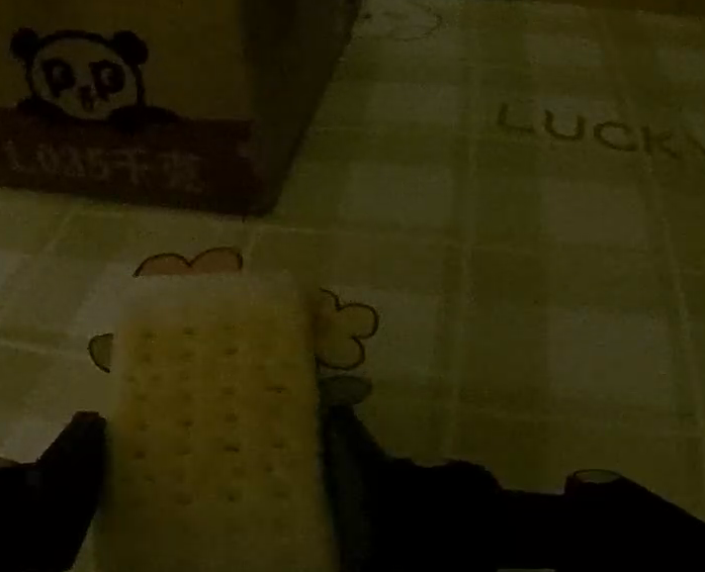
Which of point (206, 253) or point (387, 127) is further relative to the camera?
point (387, 127)

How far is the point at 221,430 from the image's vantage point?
13.4 cm

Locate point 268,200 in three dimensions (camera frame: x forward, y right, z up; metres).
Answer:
(0.251, -0.028, 0.028)

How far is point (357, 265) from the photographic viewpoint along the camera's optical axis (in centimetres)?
23.9

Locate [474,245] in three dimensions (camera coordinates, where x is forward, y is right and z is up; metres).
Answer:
(0.245, 0.040, 0.013)

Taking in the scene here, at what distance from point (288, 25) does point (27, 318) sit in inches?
5.02

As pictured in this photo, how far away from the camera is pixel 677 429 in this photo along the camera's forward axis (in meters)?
0.191

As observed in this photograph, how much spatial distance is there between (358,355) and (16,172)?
0.474 ft

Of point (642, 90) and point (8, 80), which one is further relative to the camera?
point (642, 90)

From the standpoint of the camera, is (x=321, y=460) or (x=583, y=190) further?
(x=583, y=190)

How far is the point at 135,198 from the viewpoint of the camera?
252 millimetres

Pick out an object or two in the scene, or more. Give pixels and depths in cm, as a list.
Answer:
- pale dotted wafer bar [221, 424]: 13.5 cm
- bed [653, 256]: 24.0 cm

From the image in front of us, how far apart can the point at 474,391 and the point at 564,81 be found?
0.604 ft

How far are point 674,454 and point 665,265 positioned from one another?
0.244 ft

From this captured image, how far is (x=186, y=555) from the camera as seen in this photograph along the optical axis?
0.117m

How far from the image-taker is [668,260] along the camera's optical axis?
0.784 feet

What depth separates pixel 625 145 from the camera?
0.946 ft

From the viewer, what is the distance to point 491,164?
27.8cm
